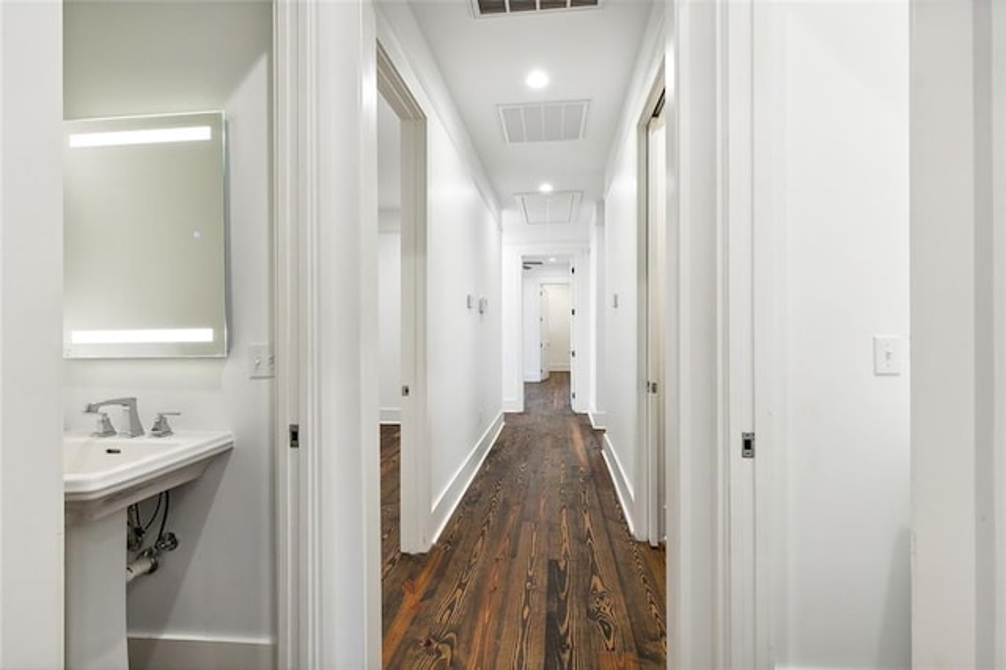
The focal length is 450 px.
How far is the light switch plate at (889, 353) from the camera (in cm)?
129.4
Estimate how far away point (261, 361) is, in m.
1.436
